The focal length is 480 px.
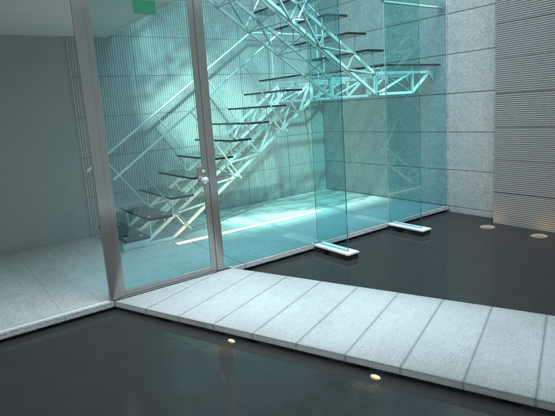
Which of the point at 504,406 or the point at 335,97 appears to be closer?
the point at 504,406

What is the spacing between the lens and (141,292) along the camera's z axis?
3296mm

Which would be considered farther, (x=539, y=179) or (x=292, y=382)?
(x=539, y=179)

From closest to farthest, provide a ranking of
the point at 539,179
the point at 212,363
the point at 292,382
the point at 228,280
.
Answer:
the point at 292,382 < the point at 212,363 < the point at 228,280 < the point at 539,179

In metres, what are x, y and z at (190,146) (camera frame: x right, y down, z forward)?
(-0.62, -0.32, 3.41)

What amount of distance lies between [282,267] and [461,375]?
74.3 inches

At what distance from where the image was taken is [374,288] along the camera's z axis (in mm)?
3256

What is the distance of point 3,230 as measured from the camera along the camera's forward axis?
4526 mm

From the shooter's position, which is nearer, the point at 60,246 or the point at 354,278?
the point at 354,278

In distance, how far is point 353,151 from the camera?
14.3ft

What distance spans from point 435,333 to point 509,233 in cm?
227

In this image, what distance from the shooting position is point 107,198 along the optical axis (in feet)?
10.2

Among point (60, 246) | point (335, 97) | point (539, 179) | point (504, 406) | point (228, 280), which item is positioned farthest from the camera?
point (60, 246)

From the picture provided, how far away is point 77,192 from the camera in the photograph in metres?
4.88

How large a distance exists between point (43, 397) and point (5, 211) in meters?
2.83

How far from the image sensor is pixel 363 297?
2966 mm

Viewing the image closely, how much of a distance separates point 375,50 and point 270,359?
10.0ft

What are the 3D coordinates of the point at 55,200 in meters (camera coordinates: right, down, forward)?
(-2.20, 0.09, 4.77)

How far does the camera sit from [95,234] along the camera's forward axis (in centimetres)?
501

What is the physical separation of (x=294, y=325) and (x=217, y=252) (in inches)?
44.9

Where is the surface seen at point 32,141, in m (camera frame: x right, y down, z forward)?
(-2.34, -0.48, 4.60)

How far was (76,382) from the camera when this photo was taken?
2338mm

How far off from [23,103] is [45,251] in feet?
4.62
